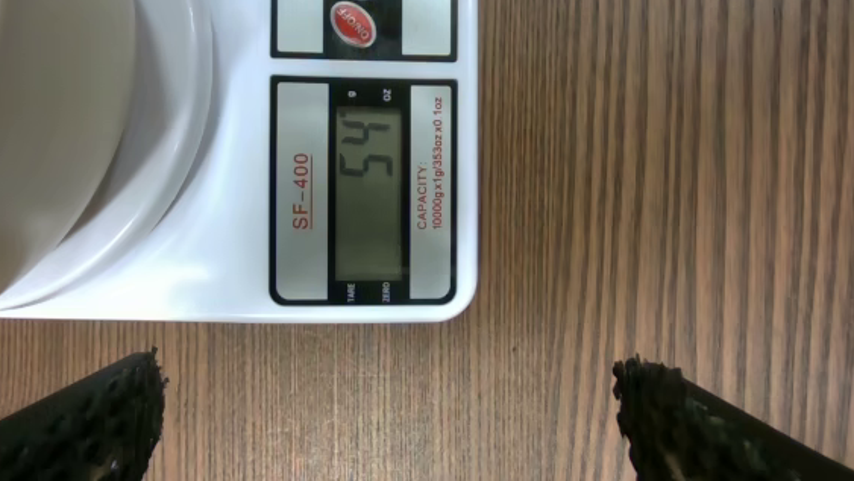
Please estimate the real-world length of the display near (x=366, y=125), taking its longest visible dimension.
around 5.1 cm
How wide must the gripper open to fit around the display near (x=366, y=125)?
around 1.9 cm
Could you tell me how far apart the bowl near (x=26, y=149) and the scale near (x=282, y=210) really are?
around 7.2 cm
Where along the depth axis is the display near (x=366, y=125), counting from the camera?
around 14.7 cm
